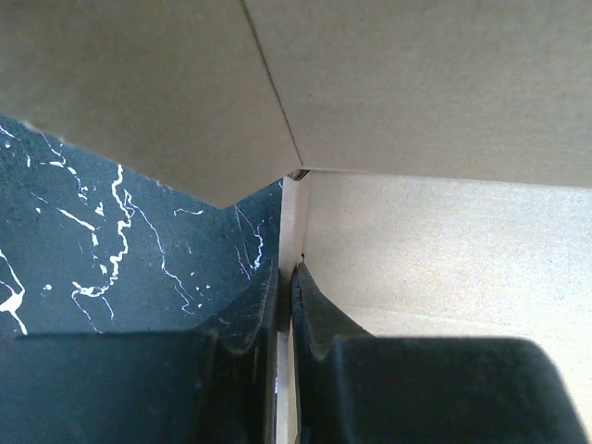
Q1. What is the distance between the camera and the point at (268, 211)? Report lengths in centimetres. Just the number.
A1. 15.6

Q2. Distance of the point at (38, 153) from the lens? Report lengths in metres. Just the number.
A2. 0.155

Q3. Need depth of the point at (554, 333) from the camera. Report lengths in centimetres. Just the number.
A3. 15.3

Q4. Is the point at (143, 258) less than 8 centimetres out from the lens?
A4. no

